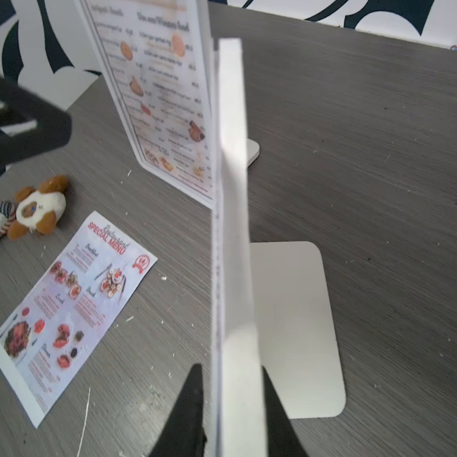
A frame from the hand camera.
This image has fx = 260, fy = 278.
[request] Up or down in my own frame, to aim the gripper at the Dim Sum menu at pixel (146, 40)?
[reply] up
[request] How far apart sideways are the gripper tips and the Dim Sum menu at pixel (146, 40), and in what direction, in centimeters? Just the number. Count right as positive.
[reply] -7.6
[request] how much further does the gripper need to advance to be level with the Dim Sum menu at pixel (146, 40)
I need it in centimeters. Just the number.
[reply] 19.3
